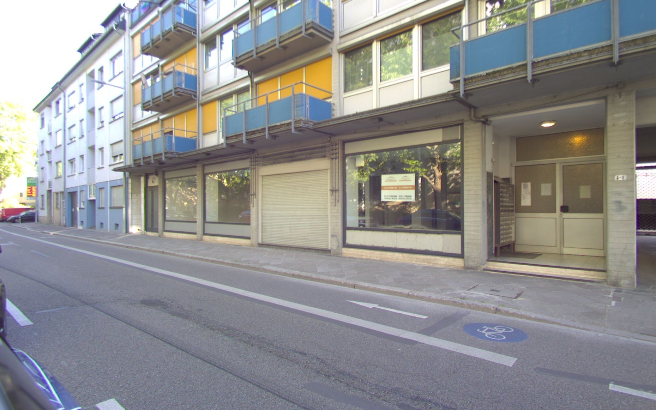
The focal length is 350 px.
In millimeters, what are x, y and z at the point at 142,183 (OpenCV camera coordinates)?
(-11354, -1265, 21381)

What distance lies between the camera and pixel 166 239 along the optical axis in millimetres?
17608

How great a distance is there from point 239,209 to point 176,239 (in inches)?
202

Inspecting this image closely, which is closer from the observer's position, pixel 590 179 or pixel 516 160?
pixel 590 179

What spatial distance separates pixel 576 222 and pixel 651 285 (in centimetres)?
285

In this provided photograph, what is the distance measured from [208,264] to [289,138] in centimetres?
444

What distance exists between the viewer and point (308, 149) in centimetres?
1134

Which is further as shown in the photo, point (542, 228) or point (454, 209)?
point (454, 209)

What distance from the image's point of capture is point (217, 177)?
53.2ft

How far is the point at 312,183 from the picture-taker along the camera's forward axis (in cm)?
1134

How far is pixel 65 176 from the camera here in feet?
102

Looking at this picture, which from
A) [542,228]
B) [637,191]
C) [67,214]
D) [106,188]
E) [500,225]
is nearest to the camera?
[637,191]

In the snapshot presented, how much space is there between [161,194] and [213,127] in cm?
557

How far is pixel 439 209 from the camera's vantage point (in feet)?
53.9

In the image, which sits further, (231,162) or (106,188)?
(106,188)

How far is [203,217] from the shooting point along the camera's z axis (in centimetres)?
1569

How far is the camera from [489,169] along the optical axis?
800 centimetres

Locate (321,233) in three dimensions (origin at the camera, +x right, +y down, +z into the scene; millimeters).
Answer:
(-217, 878, 11012)

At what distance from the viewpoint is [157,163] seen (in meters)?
15.8

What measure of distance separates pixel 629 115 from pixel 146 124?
20536 millimetres

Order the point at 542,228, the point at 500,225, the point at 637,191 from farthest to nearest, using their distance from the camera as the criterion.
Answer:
the point at 542,228
the point at 500,225
the point at 637,191

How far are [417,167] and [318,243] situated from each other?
5.86 meters

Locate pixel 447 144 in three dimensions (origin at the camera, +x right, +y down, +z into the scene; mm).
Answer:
(2917, -1425, 8588)
